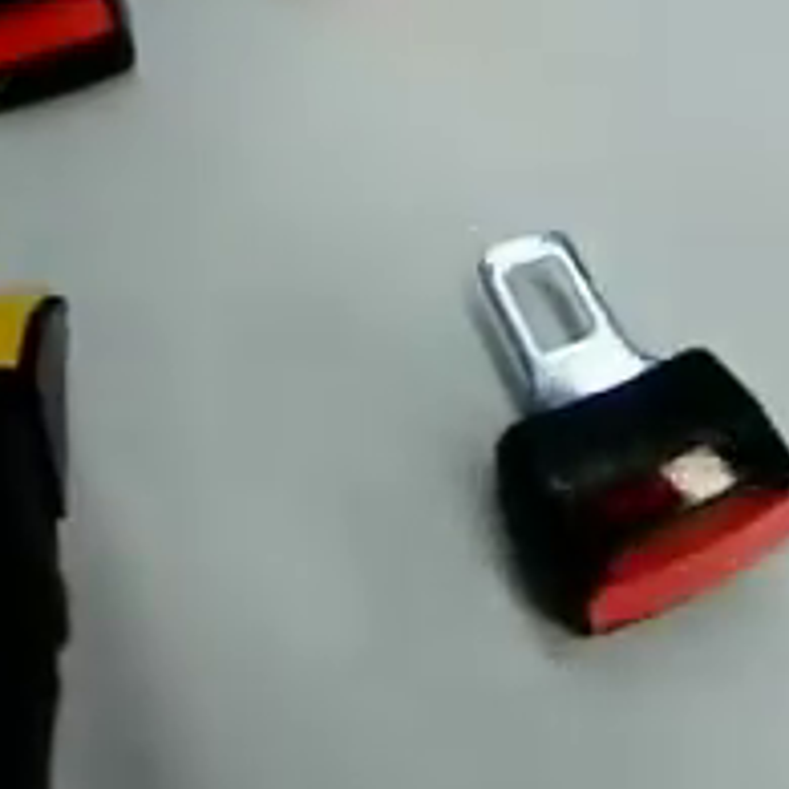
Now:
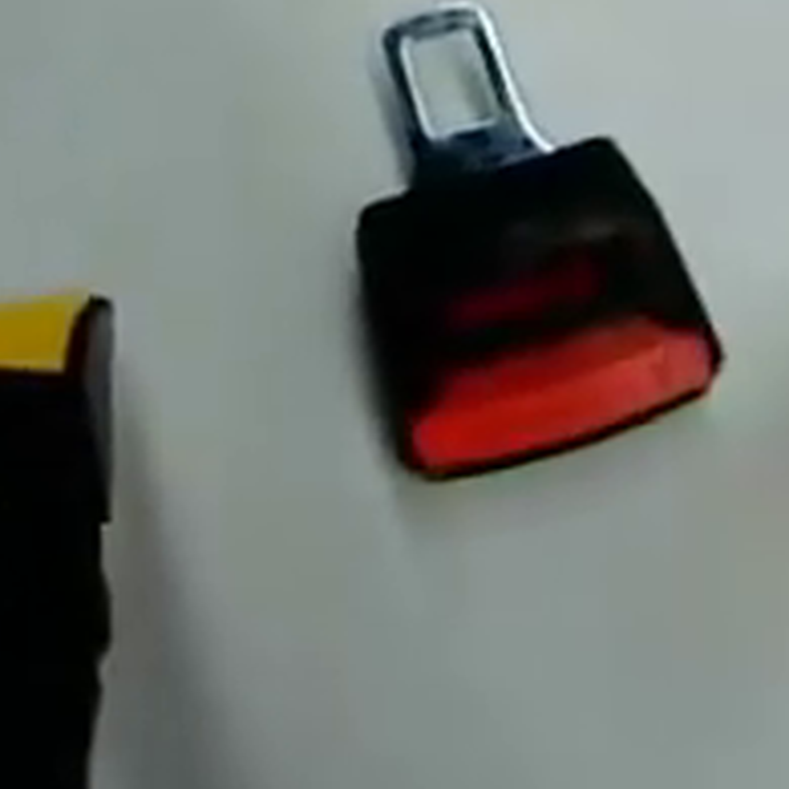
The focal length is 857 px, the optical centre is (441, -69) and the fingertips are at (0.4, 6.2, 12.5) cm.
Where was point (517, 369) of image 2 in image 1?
[657, 540]
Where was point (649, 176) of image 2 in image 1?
[738, 374]
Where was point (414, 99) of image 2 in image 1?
[514, 321]
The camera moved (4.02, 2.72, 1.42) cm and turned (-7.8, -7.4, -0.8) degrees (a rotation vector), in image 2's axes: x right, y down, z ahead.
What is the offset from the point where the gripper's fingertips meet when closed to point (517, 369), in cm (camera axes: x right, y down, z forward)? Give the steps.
Same point in image 1: (657, 540)
Lens distortion: too large to triangulate
Depth: about 10.5 cm
Right of the camera: about 1.0 cm
Down from the camera: about 5.9 cm
From the fingertips = (right, down, depth) - fingertips = (1.0, 5.9, 10.5) - (0.4, 6.2, 12.5) = (0.6, -0.3, -2.0) cm
If I closed now, would that point be between the fingertips? yes
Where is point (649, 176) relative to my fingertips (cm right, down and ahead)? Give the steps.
Same point in image 1: (738, 374)
Lens distortion: too large to triangulate
Depth: about 15.4 cm
Right of the camera: about 3.9 cm
Down from the camera: about 4.6 cm
From the fingertips = (right, down, depth) - fingertips = (3.9, 4.6, 15.4) - (0.4, 6.2, 12.5) = (3.5, -1.6, 2.9) cm
If I closed now, would that point be between the fingertips? no
